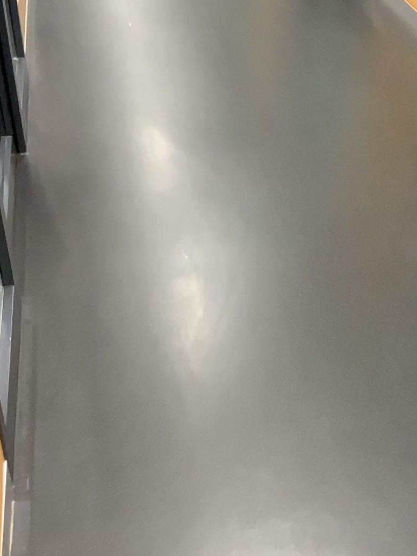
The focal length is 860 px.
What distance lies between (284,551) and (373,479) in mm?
268

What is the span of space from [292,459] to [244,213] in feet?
3.42

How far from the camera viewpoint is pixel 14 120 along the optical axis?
3.26 meters

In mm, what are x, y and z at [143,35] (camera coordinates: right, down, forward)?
(-301, -1125, 4064)

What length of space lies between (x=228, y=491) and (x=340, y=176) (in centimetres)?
142

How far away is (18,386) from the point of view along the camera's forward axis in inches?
81.1

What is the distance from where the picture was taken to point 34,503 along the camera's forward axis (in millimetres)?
1760

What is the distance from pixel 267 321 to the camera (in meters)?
2.24

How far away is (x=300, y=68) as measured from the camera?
3.69m

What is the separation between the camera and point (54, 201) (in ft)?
9.06

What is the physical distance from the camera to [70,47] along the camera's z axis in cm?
394

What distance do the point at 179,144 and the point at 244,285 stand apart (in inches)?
34.8

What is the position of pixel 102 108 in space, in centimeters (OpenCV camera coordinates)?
(-40, -65, 335)

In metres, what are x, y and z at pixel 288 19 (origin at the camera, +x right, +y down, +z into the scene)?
(0.39, -1.26, 4.23)

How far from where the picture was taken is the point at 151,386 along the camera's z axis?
204cm

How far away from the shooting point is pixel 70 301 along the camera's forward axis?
2.32 metres
